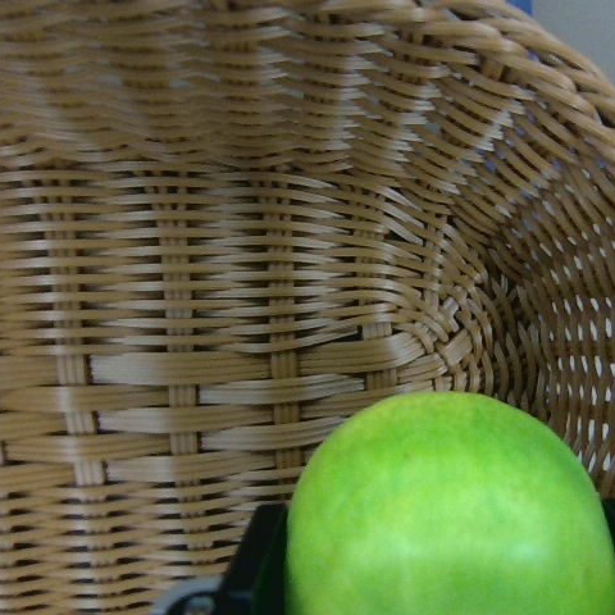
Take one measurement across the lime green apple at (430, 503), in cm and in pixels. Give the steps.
True span ~ 7.3 cm
Opposite edges: (291, 503), (600, 503)
Span in pixels = 600 - 291 = 309 px
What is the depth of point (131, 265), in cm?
19.6
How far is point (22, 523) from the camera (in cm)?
19.6
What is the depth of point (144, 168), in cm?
19.6
